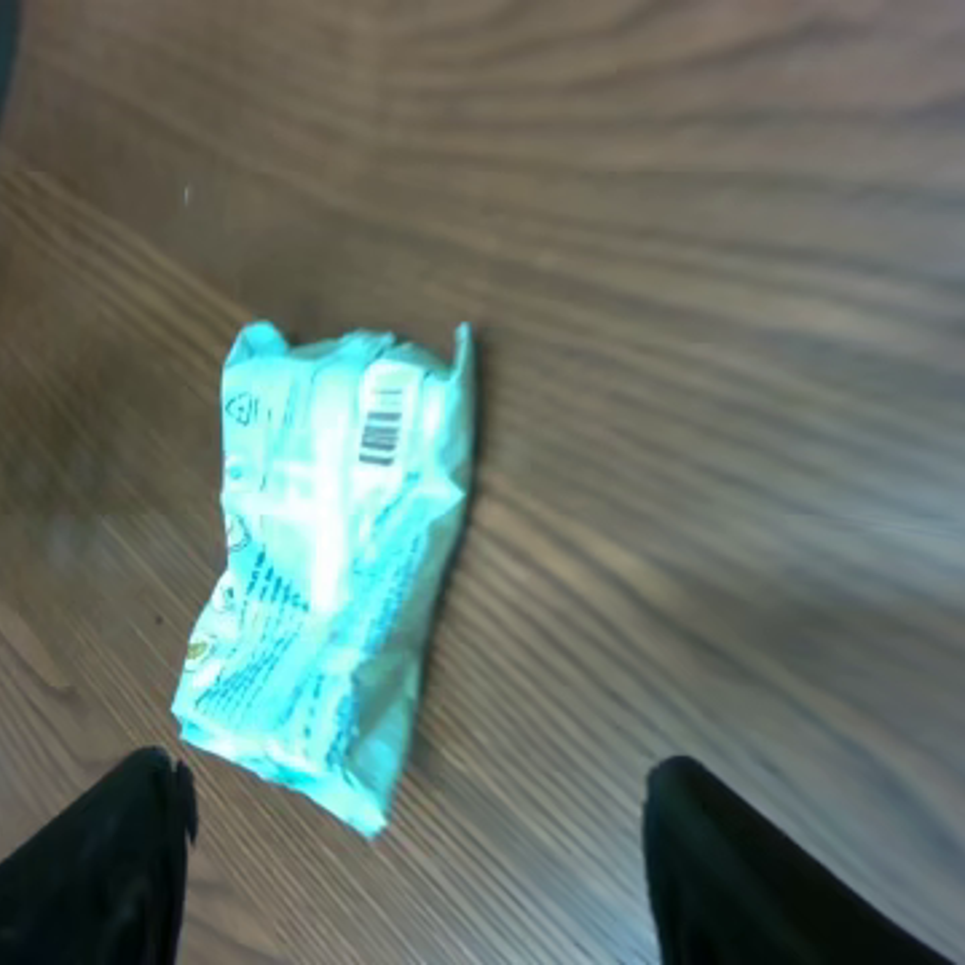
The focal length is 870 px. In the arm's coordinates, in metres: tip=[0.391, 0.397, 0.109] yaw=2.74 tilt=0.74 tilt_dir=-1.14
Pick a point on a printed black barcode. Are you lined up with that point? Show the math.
Printed black barcode: pixel (381, 424)
Where the gripper would land if lowered straight down: (725, 660)
Error right in the image ~ -0.074 m
Error up in the image ~ 0.052 m
Image right, in the arm's axes = (cos(yaw), sin(yaw)) = (cos(2.74), sin(2.74)) = (-0.920, 0.391)
Image up, in the arm's axes = (-sin(yaw), cos(yaw)) = (-0.391, -0.920)
Move = error right * image right + error up * image up = -0.074 * (-0.920, 0.391) + 0.052 * (-0.391, -0.920) = (0.048, -0.077) m
New position = tip + move = (0.391, 0.397) + (0.048, -0.077) = (0.439, 0.320) m
Length of the move = sqrt(0.048**2 + (-0.077)**2) = 0.091 m
Lined up (within 0.02 m)? 0.091 >= 0.02, so no
